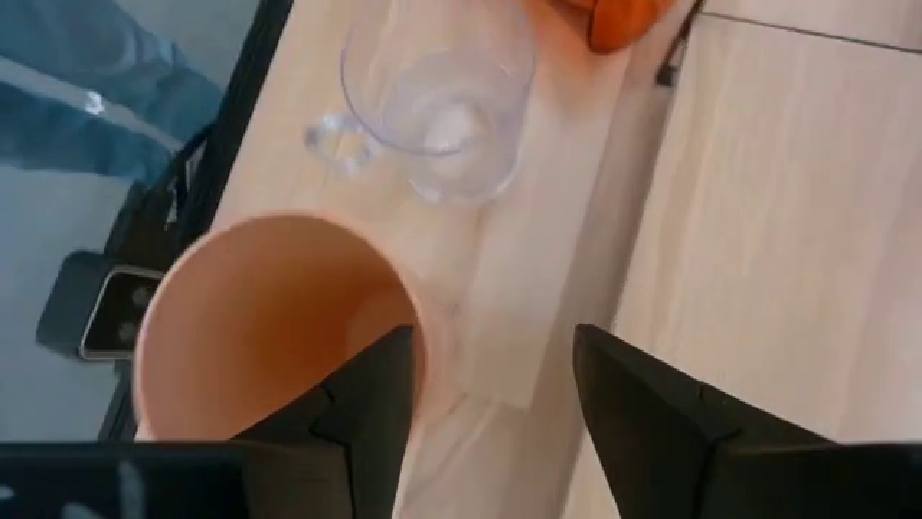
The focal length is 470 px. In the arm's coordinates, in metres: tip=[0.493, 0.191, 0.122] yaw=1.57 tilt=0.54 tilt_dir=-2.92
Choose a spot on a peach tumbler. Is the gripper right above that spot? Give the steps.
Peach tumbler: pixel (274, 325)
Spot straight below the gripper: (512, 341)
Gap right in the image ≈ -0.080 m
Gap up in the image ≈ 0.006 m
Image right, in the arm's axes = (cos(yaw), sin(yaw)) = (cos(1.57), sin(1.57)) = (0.001, 1.000)
Image up, in the arm's axes = (-sin(yaw), cos(yaw)) = (-1.000, 0.001)
Move = gap right × image right + gap up × image up = -0.080 × (0.001, 1.000) + 0.006 × (-1.000, 0.001) = (-0.006, -0.080) m
New position = tip + move = (0.493, 0.191) + (-0.006, -0.080) = (0.487, 0.111) m
Distance to move = √((-0.006)² + (-0.080)²) = 0.080 m
Lined up (within 0.02 m)? 0.080 ≥ 0.02, so no
